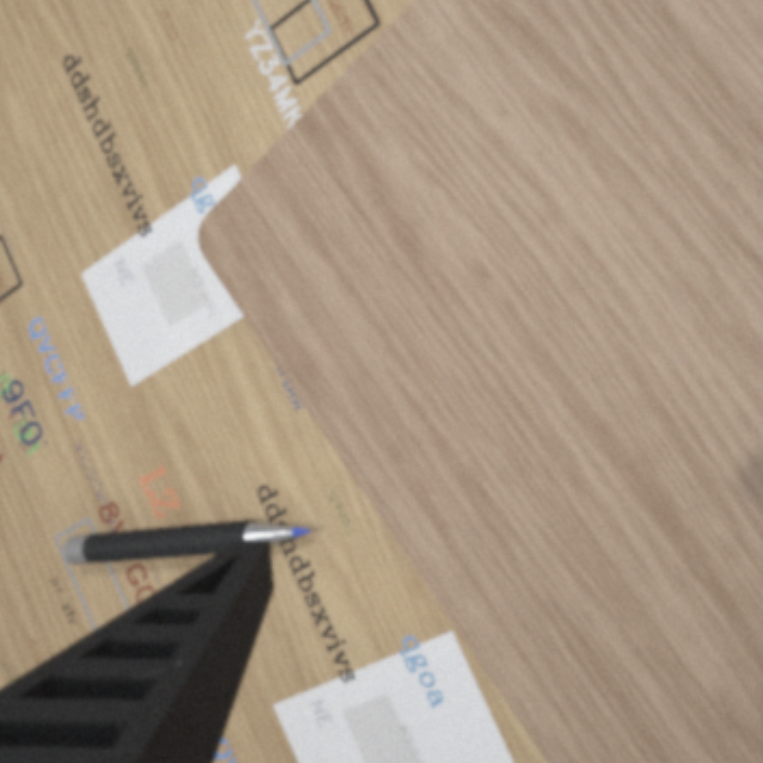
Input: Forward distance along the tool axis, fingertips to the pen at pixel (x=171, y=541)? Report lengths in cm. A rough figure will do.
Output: About 13 cm.
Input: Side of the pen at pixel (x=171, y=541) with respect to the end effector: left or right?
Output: Left.
